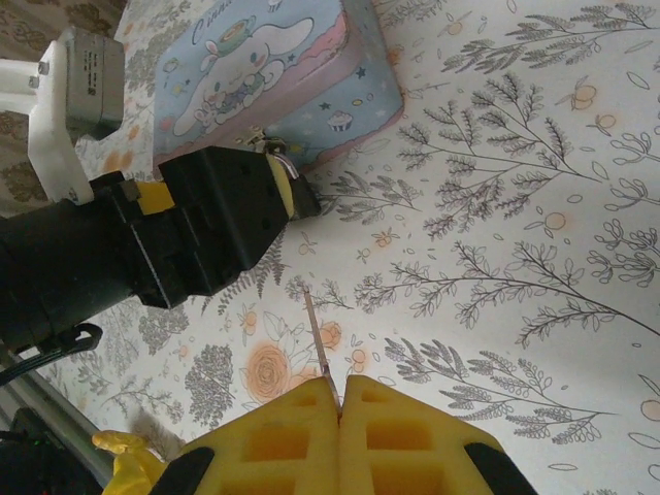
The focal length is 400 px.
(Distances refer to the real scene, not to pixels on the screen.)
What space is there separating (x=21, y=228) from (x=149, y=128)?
0.362 m

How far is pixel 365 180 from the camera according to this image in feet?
0.896

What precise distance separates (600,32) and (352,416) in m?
0.241

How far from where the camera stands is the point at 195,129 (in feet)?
0.901

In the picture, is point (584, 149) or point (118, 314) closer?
point (584, 149)

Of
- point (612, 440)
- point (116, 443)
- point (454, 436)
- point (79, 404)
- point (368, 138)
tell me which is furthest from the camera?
point (79, 404)

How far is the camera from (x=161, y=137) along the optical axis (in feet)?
0.984

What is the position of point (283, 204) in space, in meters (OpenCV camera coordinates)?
(-0.026, -0.022, 0.210)

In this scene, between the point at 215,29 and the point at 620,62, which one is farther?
the point at 215,29

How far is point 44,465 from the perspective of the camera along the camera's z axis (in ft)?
1.285

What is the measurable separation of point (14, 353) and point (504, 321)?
0.715 feet

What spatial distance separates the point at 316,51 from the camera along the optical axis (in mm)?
222

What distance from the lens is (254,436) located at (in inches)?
2.72

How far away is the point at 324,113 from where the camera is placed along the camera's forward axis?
25.1cm

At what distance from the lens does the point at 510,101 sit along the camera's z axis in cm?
22.8

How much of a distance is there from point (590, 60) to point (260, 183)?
0.603 feet

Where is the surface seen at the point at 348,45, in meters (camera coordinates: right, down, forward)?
(0.008, -0.106, 0.211)
